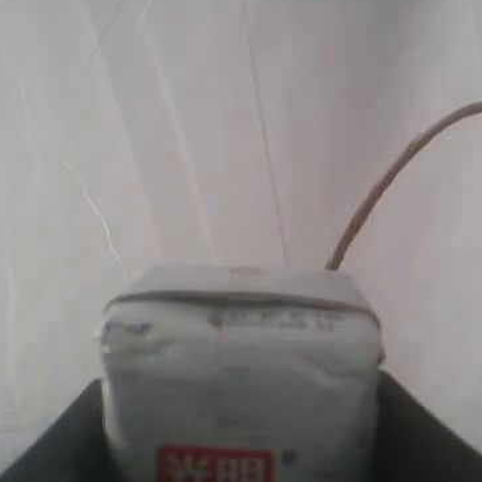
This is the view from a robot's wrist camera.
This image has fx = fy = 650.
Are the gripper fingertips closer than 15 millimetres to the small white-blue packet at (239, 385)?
Nope
